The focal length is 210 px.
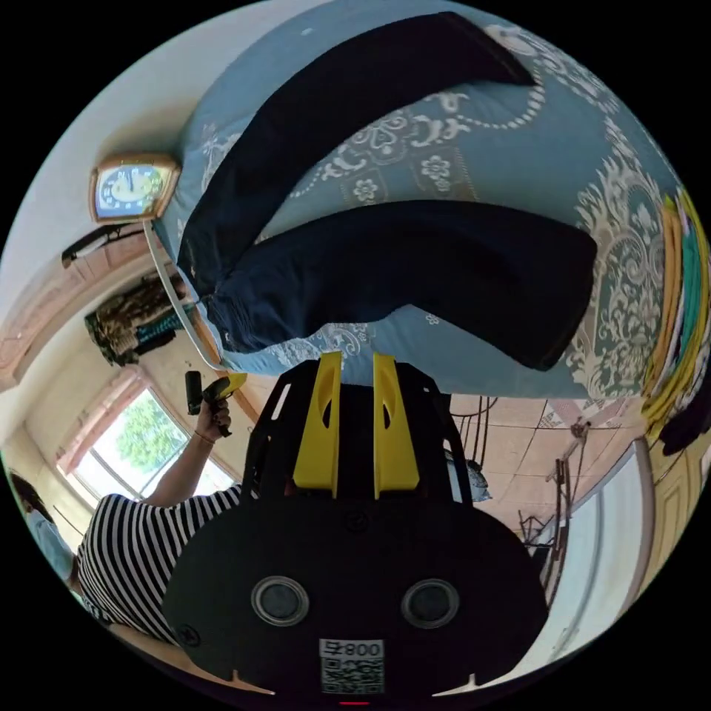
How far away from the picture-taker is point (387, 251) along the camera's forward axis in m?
0.24

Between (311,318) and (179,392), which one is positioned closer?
(311,318)

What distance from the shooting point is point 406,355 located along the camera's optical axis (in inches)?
12.79

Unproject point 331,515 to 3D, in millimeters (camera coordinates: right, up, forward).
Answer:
(-7, -39, 46)

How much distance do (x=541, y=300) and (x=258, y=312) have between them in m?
0.50

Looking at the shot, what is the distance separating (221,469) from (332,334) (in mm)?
3177

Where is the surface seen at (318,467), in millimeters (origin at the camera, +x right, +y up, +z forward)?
(-13, -34, 64)

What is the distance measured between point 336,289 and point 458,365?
21.4 centimetres

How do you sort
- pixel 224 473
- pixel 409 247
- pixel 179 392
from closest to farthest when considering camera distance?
pixel 409 247, pixel 179 392, pixel 224 473

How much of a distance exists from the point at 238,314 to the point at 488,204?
21.46 inches

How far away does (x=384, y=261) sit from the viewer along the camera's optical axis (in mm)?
246

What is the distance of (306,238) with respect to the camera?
27.2 cm

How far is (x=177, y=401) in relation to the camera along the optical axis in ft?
5.98

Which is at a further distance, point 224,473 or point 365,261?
point 224,473

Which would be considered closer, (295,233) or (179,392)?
(295,233)

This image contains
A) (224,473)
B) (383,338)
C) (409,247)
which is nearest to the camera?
(409,247)

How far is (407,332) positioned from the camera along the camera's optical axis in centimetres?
30.2

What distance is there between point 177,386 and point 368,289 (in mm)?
2548

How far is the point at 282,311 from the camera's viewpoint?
390 mm

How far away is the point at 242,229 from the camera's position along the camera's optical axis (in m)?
0.31

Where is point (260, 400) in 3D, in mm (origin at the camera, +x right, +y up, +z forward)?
(-1139, -429, 2287)

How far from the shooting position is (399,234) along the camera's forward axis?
217 millimetres

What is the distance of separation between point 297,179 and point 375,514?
0.36m
